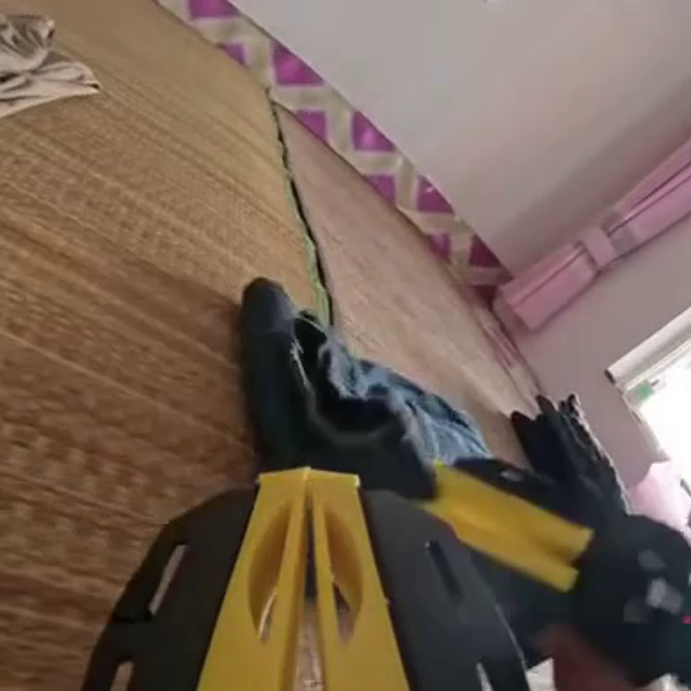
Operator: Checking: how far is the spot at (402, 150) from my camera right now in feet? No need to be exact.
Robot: 10
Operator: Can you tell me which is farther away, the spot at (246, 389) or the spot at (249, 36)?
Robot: spot at (249, 36)
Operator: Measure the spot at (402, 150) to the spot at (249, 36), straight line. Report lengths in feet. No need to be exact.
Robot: 4
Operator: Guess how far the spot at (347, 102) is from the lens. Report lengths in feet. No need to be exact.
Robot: 9
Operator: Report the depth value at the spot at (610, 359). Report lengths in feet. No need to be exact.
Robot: 10
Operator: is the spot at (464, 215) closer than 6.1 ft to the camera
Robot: no
